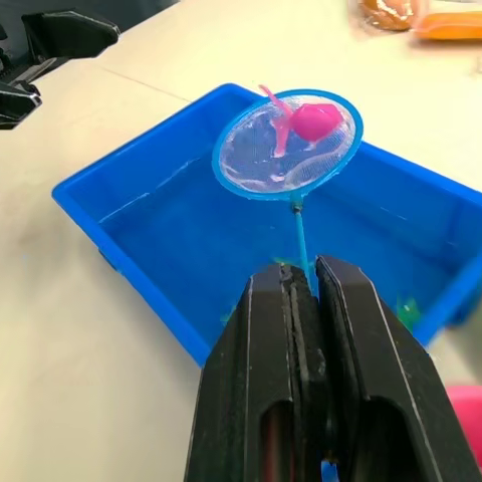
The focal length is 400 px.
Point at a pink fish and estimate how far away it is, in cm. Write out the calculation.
Pixel: (313, 121)
Edge pixels: (272, 120), (335, 107)
Apparent size = sqrt((335 - 272)^2 + (120 - 107)^2) = 64 px
Real size ≈ 3.0 cm
Depth = focal length * real size / apparent size = 400 * 3.0 / 64 = 18.8 cm
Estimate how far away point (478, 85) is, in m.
0.417
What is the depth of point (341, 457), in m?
0.063
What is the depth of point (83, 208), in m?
0.345
